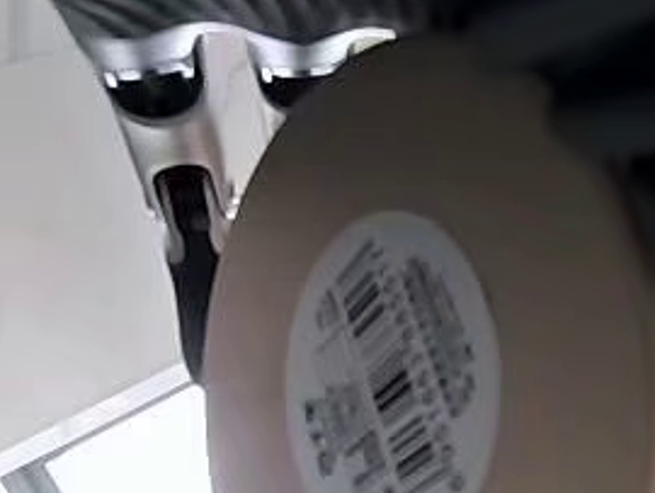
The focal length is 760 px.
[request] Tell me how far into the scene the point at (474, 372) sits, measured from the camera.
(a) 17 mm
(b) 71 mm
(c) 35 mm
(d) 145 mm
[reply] b
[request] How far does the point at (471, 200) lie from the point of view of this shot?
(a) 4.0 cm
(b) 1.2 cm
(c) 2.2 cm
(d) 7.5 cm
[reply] d
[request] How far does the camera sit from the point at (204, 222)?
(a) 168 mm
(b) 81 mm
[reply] a
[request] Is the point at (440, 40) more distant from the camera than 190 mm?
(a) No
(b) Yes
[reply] a
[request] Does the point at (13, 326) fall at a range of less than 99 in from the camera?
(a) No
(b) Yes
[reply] b
